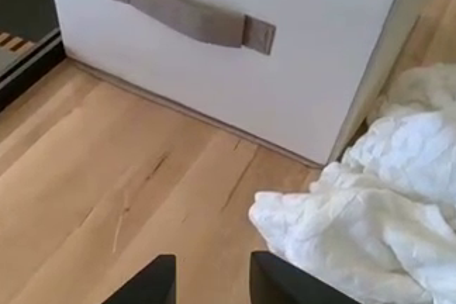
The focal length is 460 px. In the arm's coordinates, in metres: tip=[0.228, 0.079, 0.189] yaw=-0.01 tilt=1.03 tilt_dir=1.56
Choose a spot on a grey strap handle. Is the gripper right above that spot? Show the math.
Grey strap handle: at (189, 10)
Going straight down, the gripper lands: below the image
Gap right in the image ~ 0.005 m
Gap up in the image ~ 0.254 m
Image right, in the arm's axes = (cos(yaw), sin(yaw)) = (cos(-0.01), sin(-0.01)) = (1.000, -0.010)
Image up, in the arm's axes = (-sin(yaw), cos(yaw)) = (0.010, 1.000)
Move = gap right * image right + gap up * image up = 0.005 * (1.000, -0.010) + 0.254 * (0.010, 1.000) = (0.008, 0.254) m
Target = tip + move = (0.228, 0.079) + (0.008, 0.254) = (0.236, 0.333) m
Length of the move = sqrt(0.008**2 + 0.254**2) = 0.254 m
Lined up (within 0.02 m)? 0.254 >= 0.02, so no
